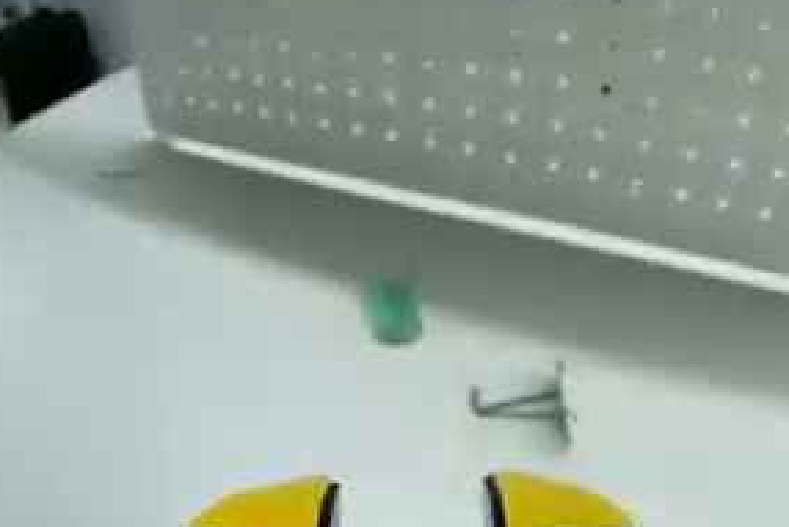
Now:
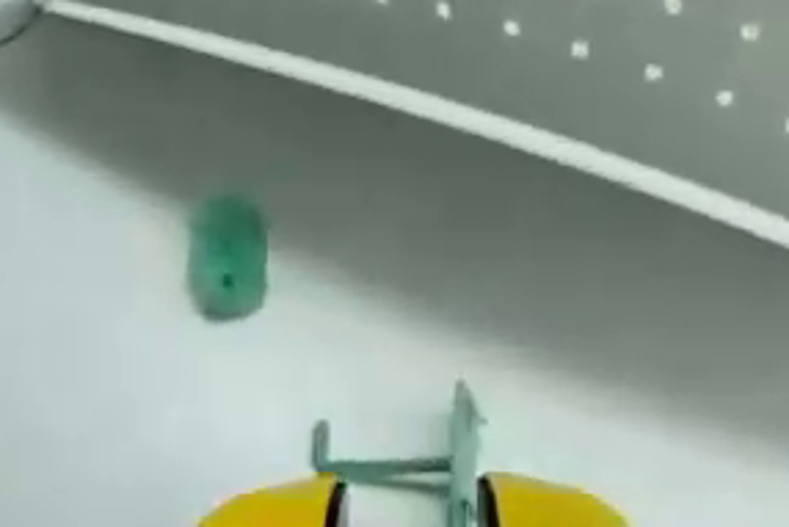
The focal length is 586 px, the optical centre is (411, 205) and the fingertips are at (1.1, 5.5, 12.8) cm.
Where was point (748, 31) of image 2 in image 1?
[690, 154]
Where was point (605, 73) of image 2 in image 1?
[601, 188]
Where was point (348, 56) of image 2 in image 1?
[421, 185]
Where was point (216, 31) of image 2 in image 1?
[316, 167]
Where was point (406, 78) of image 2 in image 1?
[463, 197]
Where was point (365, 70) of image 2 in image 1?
[435, 193]
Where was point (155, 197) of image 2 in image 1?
[317, 276]
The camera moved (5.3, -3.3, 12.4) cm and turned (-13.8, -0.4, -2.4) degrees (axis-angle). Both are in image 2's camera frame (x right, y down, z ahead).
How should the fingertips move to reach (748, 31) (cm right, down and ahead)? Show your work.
In image 1: (690, 154)
Lens distortion: too large to triangulate
Depth ≈ 14.9 cm
Right of the camera ≈ 10.1 cm
Down from the camera ≈ -5.2 cm
Offset = (right, down, depth) - fingertips = (10.1, -5.2, 14.9) - (1.1, 5.5, 12.8) = (9.0, -10.7, 2.1) cm
Between the fingers? no
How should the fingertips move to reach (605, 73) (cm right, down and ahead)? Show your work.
In image 1: (601, 188)
Lens distortion: too large to triangulate
Depth ≈ 18.5 cm
Right of the camera ≈ 6.5 cm
Down from the camera ≈ -4.4 cm
Offset = (right, down, depth) - fingertips = (6.5, -4.4, 18.5) - (1.1, 5.5, 12.8) = (5.4, -9.9, 5.7) cm
Between the fingers? no
